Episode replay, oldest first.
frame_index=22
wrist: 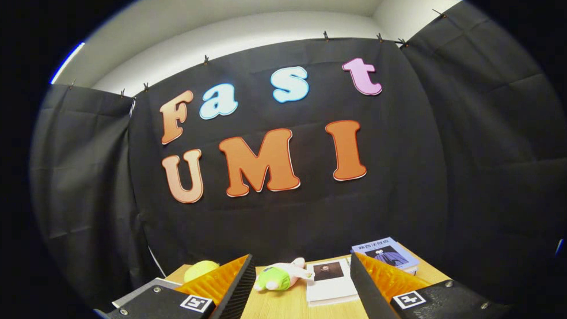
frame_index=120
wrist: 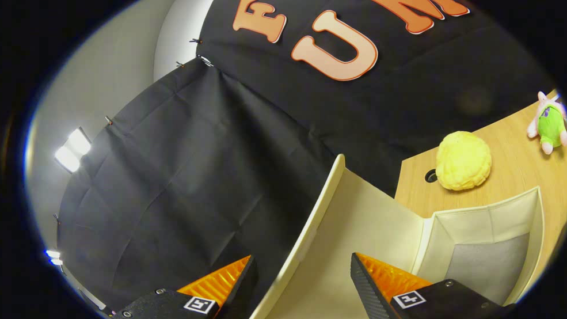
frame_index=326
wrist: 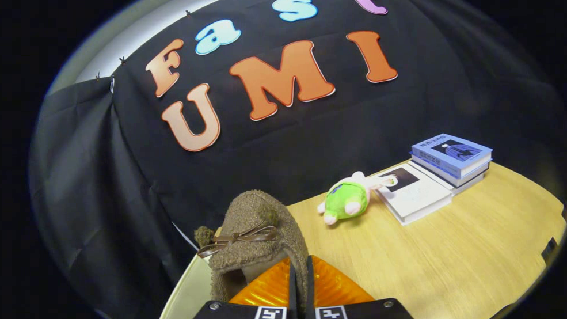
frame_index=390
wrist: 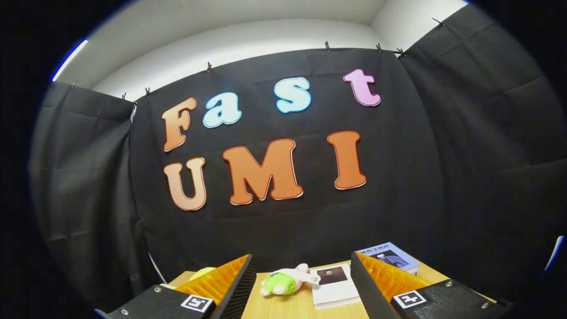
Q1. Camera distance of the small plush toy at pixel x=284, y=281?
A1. roughly 46.1 centimeters

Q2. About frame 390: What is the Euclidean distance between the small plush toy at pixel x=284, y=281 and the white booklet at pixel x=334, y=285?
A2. roughly 16.0 centimeters

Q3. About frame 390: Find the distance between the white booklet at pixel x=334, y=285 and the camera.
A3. roughly 44.5 centimeters

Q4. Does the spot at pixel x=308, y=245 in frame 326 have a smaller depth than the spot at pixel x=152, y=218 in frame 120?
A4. yes

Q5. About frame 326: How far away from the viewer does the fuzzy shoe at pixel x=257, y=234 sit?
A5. roughly 13.5 centimeters

